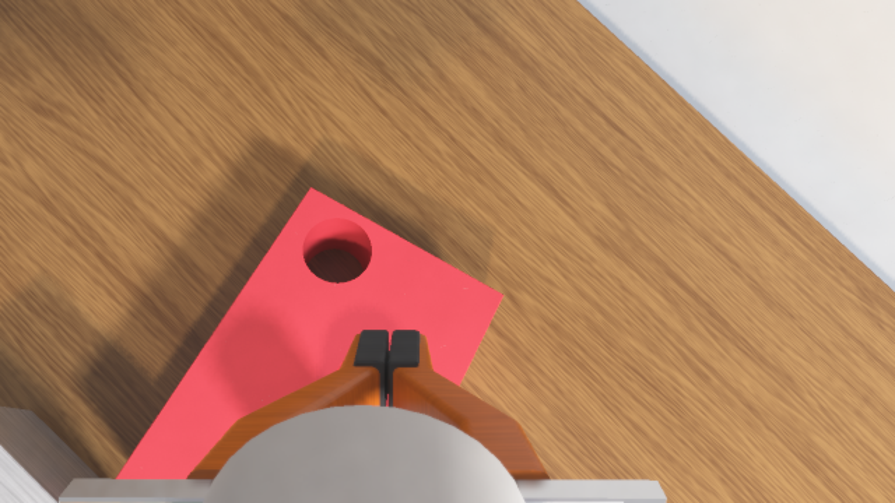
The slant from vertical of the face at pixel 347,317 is 90 deg.
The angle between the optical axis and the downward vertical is 21 deg.
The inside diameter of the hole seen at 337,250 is 4 cm.
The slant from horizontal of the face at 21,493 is 0 deg.
